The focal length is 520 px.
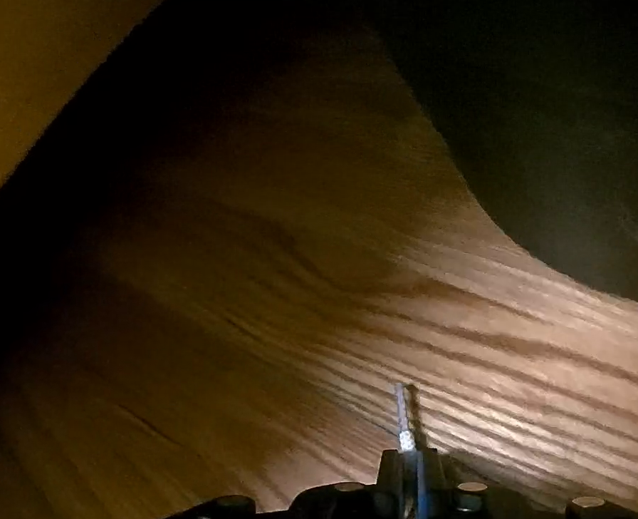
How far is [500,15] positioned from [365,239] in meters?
0.145

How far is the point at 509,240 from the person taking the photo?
19.6cm

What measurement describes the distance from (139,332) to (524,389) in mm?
181

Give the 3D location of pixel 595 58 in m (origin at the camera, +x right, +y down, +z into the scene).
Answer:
(0.046, -0.037, 0.080)

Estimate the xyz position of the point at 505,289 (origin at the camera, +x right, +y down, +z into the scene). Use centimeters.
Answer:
(6.8, 1.0, 18.5)

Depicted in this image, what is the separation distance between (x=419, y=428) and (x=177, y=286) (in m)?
0.142

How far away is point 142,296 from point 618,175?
0.750ft

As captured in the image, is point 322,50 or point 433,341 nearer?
point 433,341

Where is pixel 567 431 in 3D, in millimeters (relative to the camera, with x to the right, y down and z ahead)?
(79, 54, 149)

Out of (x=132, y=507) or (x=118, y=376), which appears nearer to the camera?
(x=132, y=507)

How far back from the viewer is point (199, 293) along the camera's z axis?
248 millimetres

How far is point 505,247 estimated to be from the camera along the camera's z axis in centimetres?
19.5

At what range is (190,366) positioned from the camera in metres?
0.227

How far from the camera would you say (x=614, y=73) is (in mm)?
80

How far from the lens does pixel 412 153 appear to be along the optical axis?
242 mm

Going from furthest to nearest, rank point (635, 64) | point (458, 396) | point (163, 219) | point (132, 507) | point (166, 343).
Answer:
point (163, 219) > point (166, 343) > point (132, 507) > point (458, 396) > point (635, 64)

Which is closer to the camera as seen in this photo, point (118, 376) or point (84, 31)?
point (84, 31)

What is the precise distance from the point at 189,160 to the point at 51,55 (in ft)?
0.404

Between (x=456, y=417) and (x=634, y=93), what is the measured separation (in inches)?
4.78

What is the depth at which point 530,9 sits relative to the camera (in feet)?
0.256

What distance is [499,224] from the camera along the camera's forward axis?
0.196 metres

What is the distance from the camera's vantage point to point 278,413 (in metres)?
0.197

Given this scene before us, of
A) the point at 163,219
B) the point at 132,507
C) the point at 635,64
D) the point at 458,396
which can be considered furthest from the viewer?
the point at 163,219
